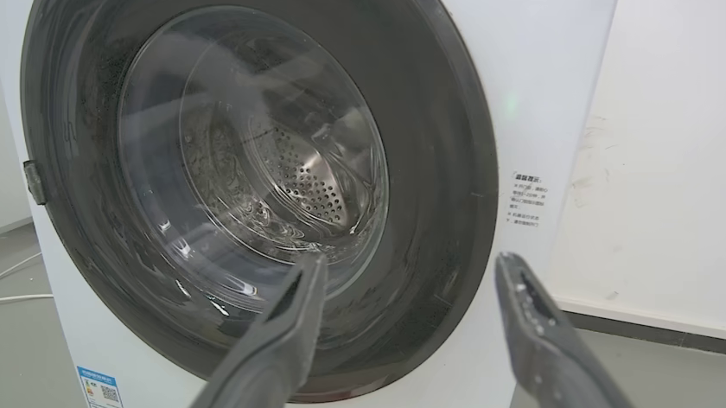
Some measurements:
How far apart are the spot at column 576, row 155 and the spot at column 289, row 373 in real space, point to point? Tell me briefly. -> Estimated: 33.9 cm.
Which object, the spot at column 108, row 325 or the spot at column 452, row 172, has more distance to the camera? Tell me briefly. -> That's the spot at column 108, row 325.
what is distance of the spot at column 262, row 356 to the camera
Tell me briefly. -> 8.5 cm, roughly.
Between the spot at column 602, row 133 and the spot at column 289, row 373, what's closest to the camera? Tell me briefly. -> Pretty sure it's the spot at column 289, row 373.
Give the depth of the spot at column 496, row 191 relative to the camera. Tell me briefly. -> 33.0 cm or so.
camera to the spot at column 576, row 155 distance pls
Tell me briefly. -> 35.4 cm, roughly.
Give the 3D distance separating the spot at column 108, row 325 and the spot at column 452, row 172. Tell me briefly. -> I'd say 52.6 cm.
